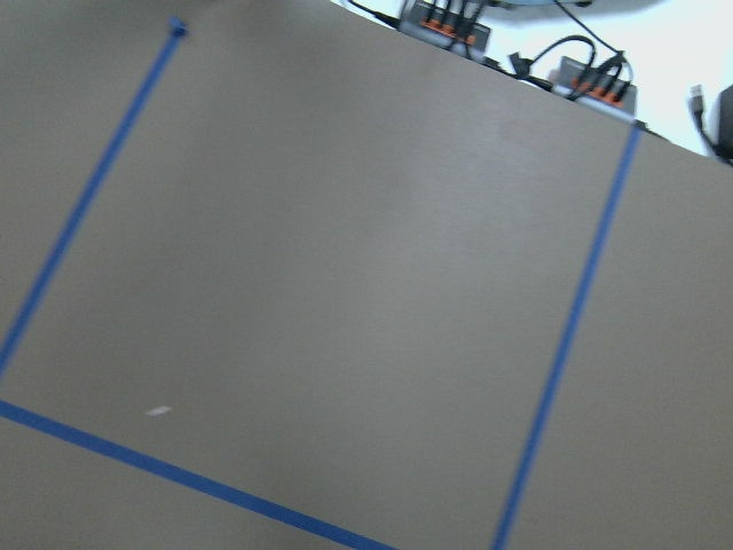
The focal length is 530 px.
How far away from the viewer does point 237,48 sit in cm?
43.9

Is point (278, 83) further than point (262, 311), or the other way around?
point (278, 83)

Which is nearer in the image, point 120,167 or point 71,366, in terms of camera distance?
point 71,366

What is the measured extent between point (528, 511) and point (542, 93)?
343 mm

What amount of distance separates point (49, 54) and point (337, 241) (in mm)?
275

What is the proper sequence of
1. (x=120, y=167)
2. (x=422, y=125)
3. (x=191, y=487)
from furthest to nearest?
1. (x=422, y=125)
2. (x=120, y=167)
3. (x=191, y=487)

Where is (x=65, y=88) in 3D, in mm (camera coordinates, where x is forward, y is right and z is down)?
(418, -239, -146)

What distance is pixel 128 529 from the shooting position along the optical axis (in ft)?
1.20

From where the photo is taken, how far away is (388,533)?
38.2 cm

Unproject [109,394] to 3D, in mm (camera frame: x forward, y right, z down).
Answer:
(380, -186, 87)

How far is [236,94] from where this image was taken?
0.43m

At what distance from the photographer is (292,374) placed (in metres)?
0.40

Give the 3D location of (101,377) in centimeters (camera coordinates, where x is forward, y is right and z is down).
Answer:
(38.2, -19.2, 7.5)

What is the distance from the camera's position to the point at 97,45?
1.400 ft

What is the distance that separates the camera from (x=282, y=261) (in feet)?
1.34

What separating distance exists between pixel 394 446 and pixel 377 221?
0.17 meters

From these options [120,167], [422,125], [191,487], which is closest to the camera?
[191,487]

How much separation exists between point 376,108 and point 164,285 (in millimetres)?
221

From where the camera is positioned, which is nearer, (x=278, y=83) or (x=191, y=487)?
(x=191, y=487)

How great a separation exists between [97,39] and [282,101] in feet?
0.51

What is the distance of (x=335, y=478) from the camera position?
0.39m

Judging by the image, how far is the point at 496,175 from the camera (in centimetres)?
44.1

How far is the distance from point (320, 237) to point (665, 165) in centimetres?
30.6
